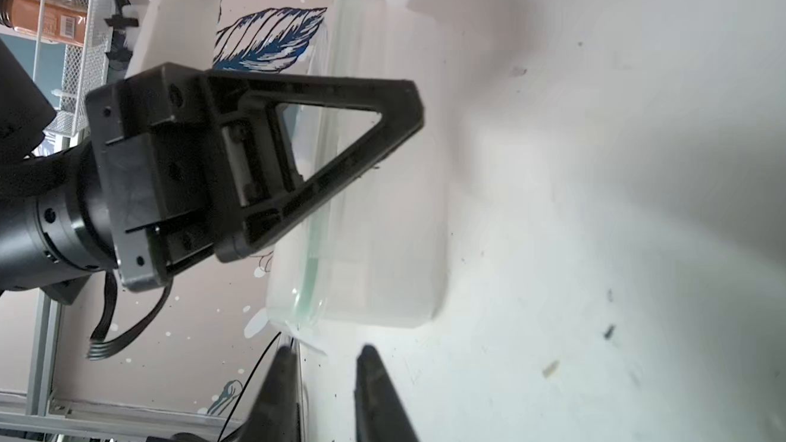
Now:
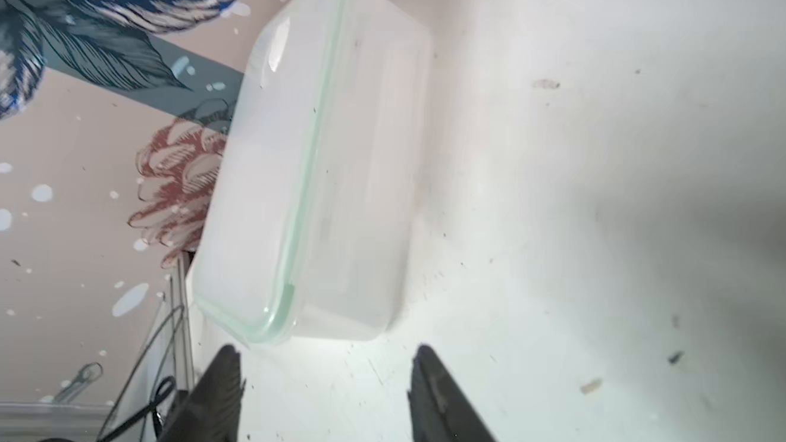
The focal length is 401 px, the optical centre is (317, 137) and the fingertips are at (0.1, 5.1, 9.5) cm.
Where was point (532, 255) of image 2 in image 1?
[509, 243]
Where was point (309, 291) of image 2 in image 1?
[336, 270]
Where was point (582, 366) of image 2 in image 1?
[544, 350]
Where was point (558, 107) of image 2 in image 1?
[525, 93]
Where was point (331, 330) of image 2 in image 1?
[376, 317]
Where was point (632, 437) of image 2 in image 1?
[579, 418]
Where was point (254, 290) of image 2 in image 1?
[289, 276]
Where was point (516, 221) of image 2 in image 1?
[498, 210]
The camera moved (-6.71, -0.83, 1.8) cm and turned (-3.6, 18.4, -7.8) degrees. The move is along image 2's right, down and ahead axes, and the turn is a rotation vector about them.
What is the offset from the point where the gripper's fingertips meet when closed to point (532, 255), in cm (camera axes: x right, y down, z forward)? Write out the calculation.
Match in image 1: (509, 243)
Lens distortion: small
Corrected for the turn = (509, 243) rotated by (3.6, -18.4, 7.8) degrees = (354, 223)
Disparity in x = 354 - 532 = -178 px
Pixels from centre = 354 - 317 = 37 px
Depth = (focal length * move right - pixels from centre * move ahead) / disparity = (401 * (-6.71) - 37 * 1.8) / (-178) = (-2690.71 - 66.6) / (-178) = -2757.31 / (-178) = 15.5 cm
Right of the camera ~ 8.3 cm
Down from the camera ~ 4.3 cm
From the fingertips = (right, down, depth) - fingertips = (8.3, 4.3, 15.5) - (0.1, 5.1, 9.5) = (8.2, -0.8, 6.0) cm
Between the fingers? no
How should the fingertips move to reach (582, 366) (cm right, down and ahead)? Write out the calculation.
Match in image 1: (544, 350)
Lens distortion: small
Corrected for the turn = (544, 350) rotated by (3.6, -18.4, 7.8) degrees = (368, 316)
Disparity in x = 368 - 582 = -214 px
Pixels from centre = 368 - 317 = 51 px
Depth = (focal length * move right - pixels from centre * move ahead) / disparity = (401 * (-6.71) - 51 * 1.8) / (-214) = (-2690.71 - 91.8) / (-214) = -2782.51 / (-214) = 13.0 cm
Right of the camera ~ 8.6 cm
Down from the camera ~ 7.0 cm
From the fingertips = (right, down, depth) - fingertips = (8.6, 7.0, 13.0) - (0.1, 5.1, 9.5) = (8.5, 1.9, 3.5) cm
Between the fingers? no
